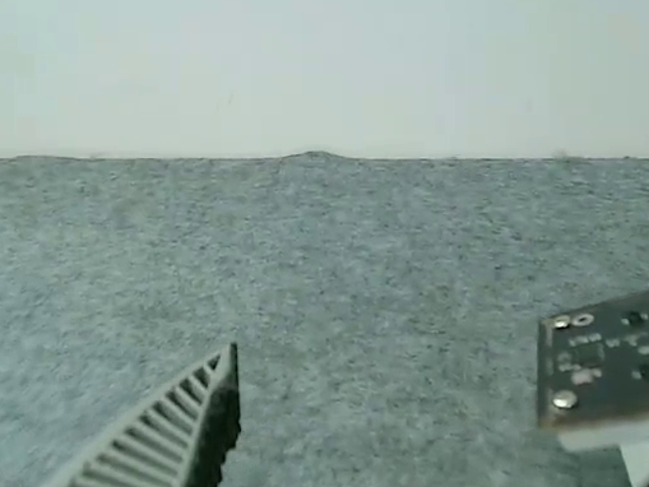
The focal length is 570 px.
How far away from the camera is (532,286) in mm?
350

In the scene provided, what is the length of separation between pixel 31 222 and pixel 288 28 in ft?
0.801

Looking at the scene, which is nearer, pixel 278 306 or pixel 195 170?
pixel 278 306

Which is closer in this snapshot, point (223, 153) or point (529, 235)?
point (529, 235)

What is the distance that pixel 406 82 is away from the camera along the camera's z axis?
1.450 ft

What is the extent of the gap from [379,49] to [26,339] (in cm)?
31.0

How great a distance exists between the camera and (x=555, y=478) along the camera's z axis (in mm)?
252

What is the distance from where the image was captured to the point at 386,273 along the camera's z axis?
367 millimetres

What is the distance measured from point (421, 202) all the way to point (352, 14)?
14.3 cm

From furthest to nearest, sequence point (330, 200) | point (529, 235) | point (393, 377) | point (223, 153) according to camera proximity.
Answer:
point (223, 153)
point (330, 200)
point (529, 235)
point (393, 377)

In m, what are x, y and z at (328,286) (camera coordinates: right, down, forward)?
(0.002, 0.027, 0.359)

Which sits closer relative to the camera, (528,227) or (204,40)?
(528,227)

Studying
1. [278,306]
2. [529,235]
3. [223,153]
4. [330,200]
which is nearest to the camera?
[278,306]

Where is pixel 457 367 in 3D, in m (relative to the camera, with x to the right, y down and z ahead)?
(0.069, 0.065, 0.303)

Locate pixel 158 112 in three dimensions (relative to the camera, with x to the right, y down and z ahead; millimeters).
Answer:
(-142, -112, 490)

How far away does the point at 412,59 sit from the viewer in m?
0.431

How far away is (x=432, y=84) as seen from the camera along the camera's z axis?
44.0 centimetres

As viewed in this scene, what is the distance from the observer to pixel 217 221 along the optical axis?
1.392ft

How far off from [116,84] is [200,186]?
11.5 cm

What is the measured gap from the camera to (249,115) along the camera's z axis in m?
0.477

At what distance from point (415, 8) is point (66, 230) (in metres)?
0.297

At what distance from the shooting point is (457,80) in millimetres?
436

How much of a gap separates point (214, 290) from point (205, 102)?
189 millimetres
